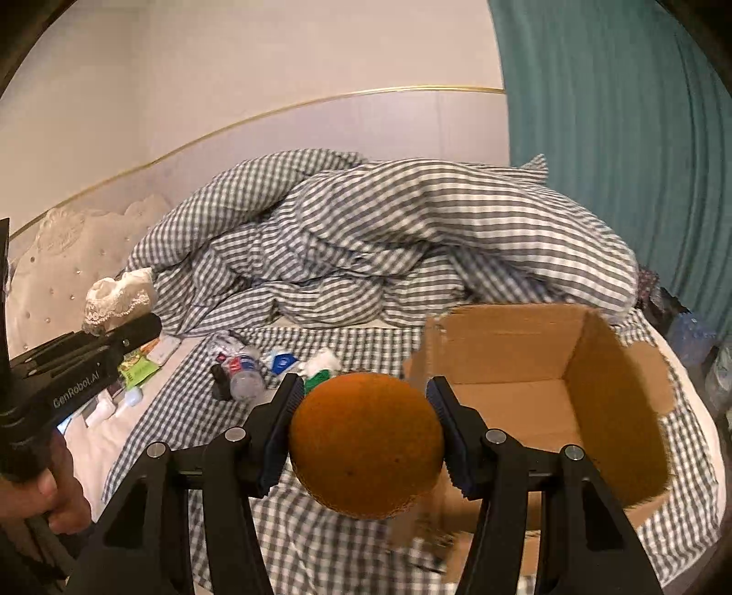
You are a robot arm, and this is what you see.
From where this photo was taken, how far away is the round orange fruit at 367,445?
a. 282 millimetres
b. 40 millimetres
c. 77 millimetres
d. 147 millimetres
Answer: c. 77 millimetres
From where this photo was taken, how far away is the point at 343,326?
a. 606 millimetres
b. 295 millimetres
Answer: a. 606 millimetres
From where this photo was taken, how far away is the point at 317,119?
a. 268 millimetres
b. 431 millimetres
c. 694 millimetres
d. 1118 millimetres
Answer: d. 1118 millimetres
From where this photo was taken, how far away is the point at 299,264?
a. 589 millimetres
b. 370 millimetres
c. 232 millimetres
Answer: a. 589 millimetres
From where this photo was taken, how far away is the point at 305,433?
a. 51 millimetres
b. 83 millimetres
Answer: b. 83 millimetres
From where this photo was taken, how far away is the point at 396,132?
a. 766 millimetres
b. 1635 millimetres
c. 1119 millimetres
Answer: c. 1119 millimetres
